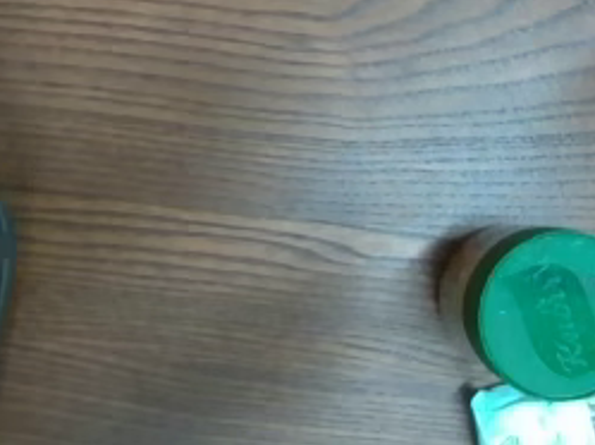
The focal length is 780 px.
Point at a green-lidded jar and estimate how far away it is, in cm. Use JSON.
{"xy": [541, 295], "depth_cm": 29.3}
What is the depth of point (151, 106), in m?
0.364
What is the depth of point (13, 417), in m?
0.367
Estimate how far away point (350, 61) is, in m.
0.368
